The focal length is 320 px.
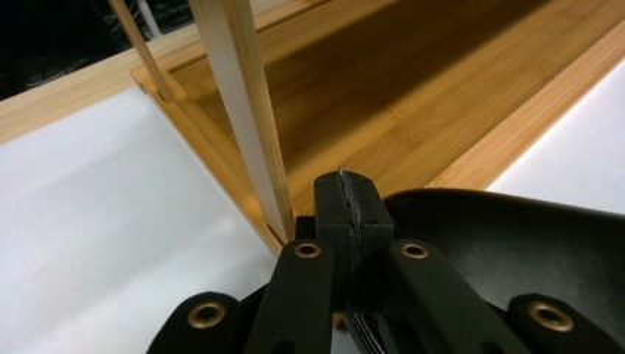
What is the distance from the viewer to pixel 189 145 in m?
0.200

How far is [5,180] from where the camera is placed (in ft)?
0.641

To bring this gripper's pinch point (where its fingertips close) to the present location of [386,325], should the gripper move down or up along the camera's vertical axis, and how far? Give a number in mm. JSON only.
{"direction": "down", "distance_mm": 27}

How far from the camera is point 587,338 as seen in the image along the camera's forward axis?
0.166ft

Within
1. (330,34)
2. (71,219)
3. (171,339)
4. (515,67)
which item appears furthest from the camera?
(330,34)

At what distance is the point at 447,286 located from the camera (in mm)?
60

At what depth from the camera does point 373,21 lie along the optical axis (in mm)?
265

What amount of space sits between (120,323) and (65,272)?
0.044 meters

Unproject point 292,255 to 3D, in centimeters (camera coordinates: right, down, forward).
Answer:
(-0.4, 1.7, 7.1)

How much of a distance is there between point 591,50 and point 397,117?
152mm

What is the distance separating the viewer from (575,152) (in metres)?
0.182

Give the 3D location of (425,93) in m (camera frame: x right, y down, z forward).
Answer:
(0.074, -0.055, 0.209)

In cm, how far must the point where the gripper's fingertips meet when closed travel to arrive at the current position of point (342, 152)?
7.4

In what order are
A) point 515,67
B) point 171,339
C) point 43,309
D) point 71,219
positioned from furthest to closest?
point 515,67
point 71,219
point 43,309
point 171,339

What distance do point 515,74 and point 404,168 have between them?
11.6cm

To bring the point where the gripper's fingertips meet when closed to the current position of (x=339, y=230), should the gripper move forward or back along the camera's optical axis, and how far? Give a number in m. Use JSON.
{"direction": "back", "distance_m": 0.033}

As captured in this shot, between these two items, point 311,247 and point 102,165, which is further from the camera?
point 102,165

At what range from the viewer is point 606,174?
6.80 inches

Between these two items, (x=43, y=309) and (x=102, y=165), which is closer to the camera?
(x=43, y=309)

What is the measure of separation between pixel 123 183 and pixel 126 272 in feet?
0.188

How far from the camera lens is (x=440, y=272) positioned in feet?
0.212

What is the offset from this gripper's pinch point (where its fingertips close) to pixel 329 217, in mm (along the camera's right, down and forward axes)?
(-5, 3, -29)

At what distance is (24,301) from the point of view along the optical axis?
15.1 centimetres

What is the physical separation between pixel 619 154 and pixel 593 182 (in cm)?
3.0

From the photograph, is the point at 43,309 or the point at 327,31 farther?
the point at 327,31

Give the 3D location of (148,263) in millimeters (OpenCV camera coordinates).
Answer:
(-82, 43, 158)

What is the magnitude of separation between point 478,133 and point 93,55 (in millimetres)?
1646
